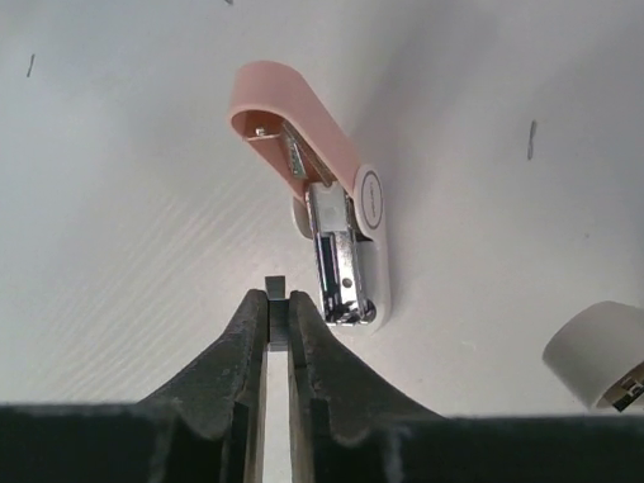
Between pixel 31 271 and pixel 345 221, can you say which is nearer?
pixel 345 221

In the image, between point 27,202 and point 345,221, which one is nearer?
point 345,221

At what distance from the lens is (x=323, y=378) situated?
87 mm

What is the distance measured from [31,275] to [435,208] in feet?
0.76

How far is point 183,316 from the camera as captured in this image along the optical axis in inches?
10.13

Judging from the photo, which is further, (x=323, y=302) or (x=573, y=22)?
(x=323, y=302)

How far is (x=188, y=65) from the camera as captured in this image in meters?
0.24

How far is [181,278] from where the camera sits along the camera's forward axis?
254mm

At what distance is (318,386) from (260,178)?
0.509 feet

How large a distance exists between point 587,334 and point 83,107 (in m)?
0.24

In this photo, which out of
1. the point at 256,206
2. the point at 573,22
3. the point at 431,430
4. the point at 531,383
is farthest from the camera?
the point at 256,206

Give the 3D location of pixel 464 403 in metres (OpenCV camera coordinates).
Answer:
(0.053, 0.060, 0.207)

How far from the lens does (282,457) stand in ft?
0.80

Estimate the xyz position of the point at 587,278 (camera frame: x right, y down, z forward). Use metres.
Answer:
(0.087, 0.012, 0.184)

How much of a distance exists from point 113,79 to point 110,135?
0.03m

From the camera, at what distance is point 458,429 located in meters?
0.03

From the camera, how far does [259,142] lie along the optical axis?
0.17 m

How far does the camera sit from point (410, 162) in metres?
0.20

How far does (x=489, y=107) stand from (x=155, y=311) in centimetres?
17.8

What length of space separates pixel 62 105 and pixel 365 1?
16.6 centimetres

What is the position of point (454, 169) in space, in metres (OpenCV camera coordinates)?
(0.046, -0.026, 0.196)

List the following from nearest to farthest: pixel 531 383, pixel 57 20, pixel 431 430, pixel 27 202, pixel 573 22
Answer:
pixel 431 430, pixel 573 22, pixel 531 383, pixel 57 20, pixel 27 202

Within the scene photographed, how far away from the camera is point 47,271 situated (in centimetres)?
29.4
